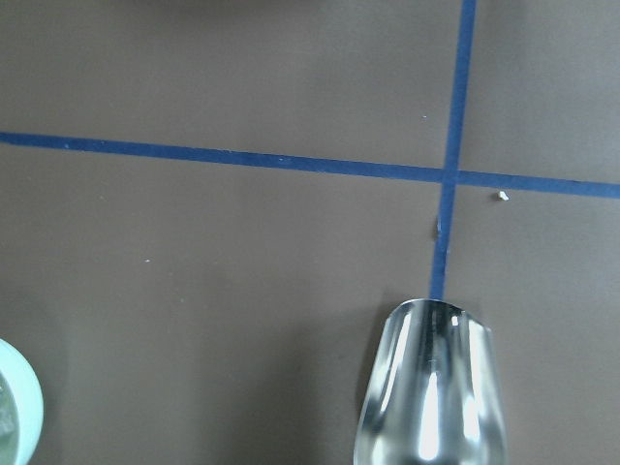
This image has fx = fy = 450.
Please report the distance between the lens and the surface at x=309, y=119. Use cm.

The estimated depth of the surface at x=309, y=119 from the camera is 33.2 cm.

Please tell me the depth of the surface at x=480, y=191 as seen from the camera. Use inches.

The distance from the camera to the surface at x=480, y=191 is 12.7 in.

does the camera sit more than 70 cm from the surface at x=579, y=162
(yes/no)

No

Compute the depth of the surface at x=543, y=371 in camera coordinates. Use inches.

Relative to the camera, the surface at x=543, y=371 sits at a depth of 12.6 in.

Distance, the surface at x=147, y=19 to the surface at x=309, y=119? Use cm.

distance from the surface at x=147, y=19 to the surface at x=309, y=119 is roughly 14.7 cm

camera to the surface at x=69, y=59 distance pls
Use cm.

From the lens, the surface at x=69, y=59 is about 34.5 cm away.

